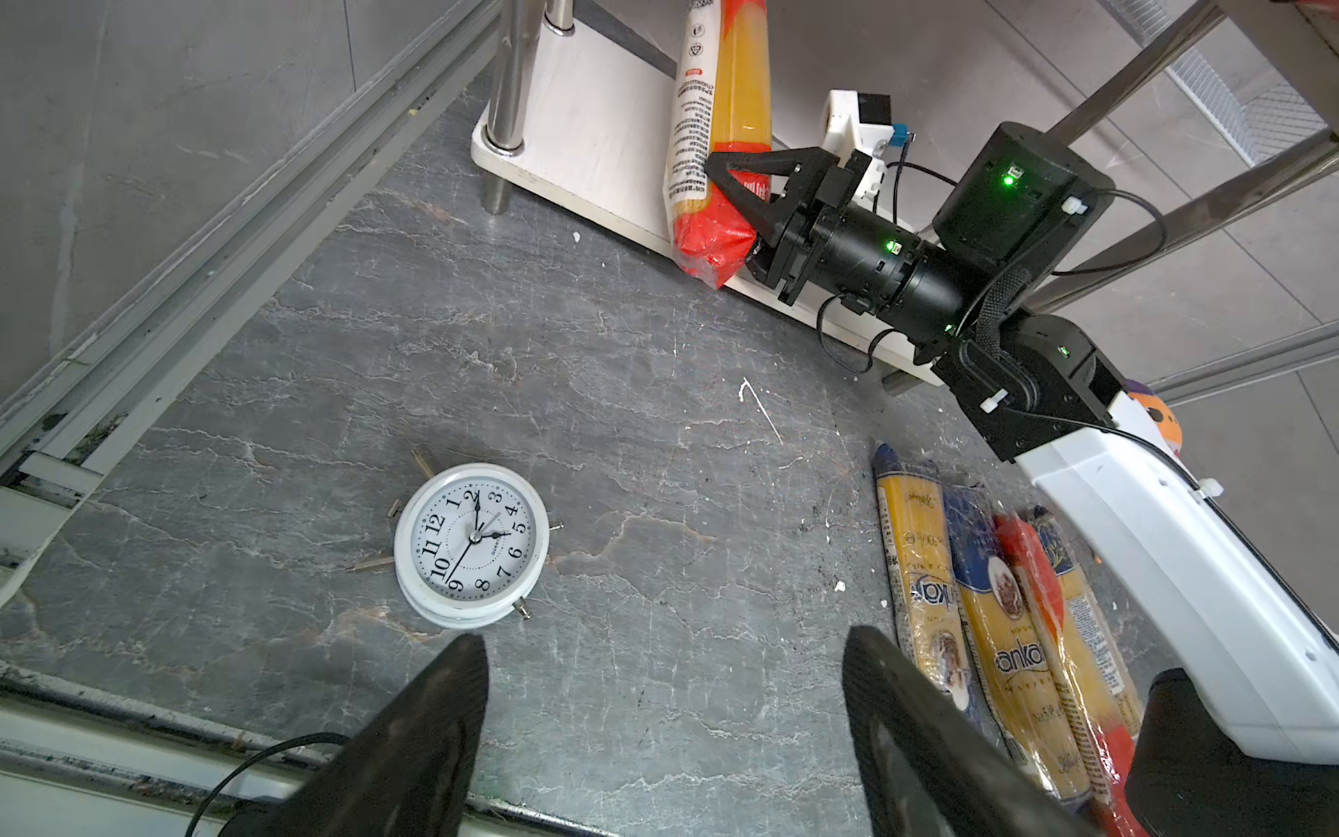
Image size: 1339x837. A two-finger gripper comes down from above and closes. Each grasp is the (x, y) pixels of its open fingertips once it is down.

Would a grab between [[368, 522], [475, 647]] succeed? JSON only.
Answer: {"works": false, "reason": "slips"}

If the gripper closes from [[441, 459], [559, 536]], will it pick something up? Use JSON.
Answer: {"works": true}

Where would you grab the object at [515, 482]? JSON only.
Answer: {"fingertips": [[458, 462], [545, 582]]}

